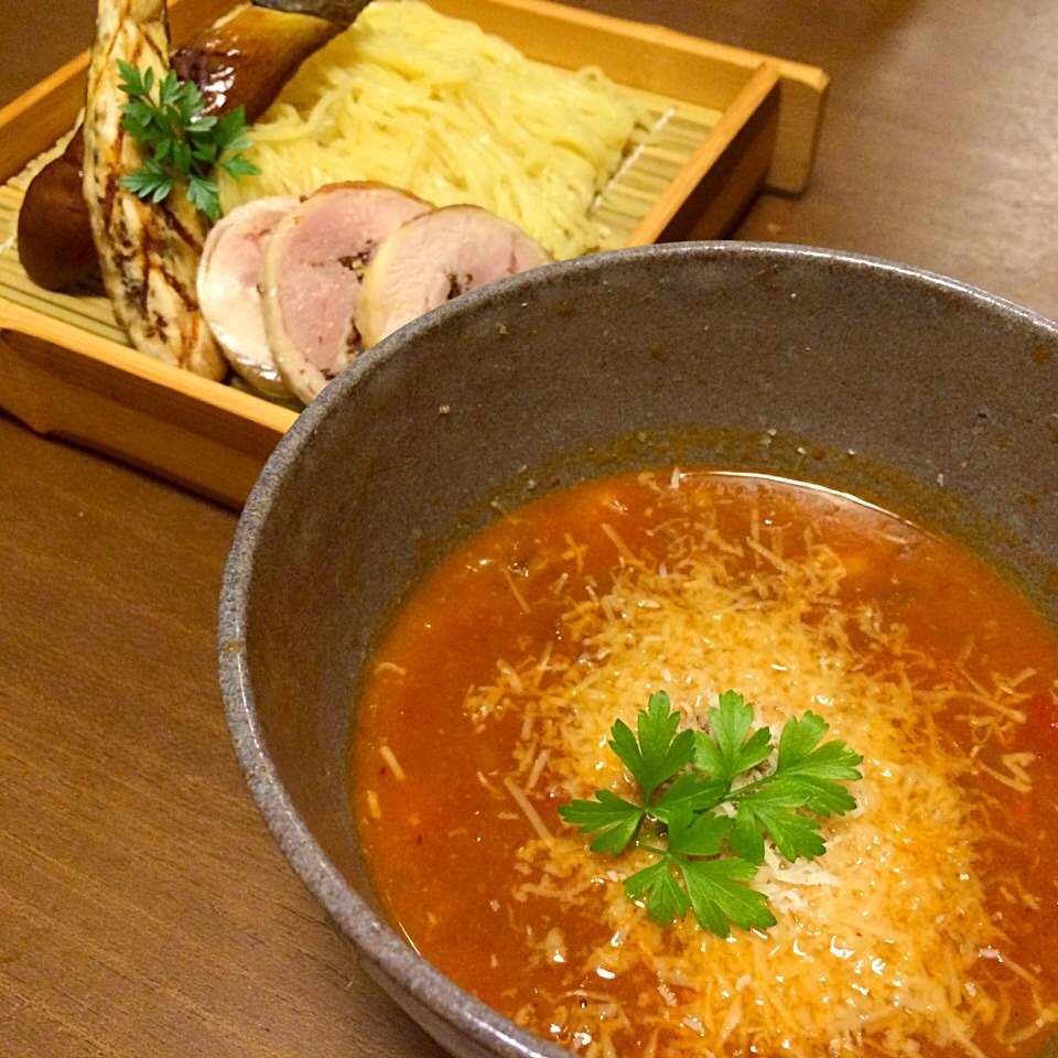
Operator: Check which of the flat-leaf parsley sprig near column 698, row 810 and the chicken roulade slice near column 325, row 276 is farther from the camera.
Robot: The chicken roulade slice.
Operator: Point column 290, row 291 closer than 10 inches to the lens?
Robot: No.
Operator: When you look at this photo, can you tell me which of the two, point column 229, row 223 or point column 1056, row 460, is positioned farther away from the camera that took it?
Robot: Point column 229, row 223.
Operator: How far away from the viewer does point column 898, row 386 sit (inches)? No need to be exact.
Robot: 13 inches.
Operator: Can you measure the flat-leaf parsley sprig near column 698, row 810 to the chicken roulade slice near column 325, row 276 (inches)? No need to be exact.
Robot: 7 inches.
